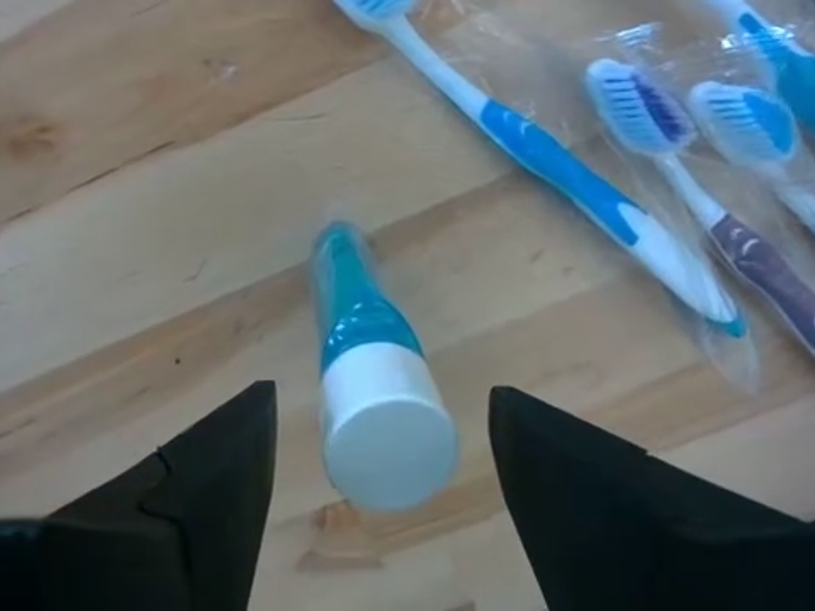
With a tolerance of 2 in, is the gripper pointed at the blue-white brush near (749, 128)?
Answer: No.
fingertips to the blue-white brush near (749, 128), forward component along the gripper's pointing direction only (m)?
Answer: Roughly 0.055 m.
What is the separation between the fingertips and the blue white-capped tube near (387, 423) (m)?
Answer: Roughly 0.023 m.
